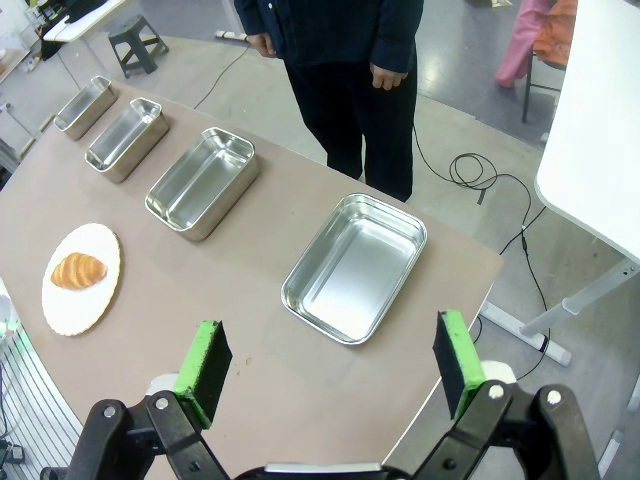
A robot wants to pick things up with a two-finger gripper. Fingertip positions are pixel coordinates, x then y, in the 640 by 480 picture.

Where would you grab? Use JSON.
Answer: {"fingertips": [[391, 280], [412, 290]]}

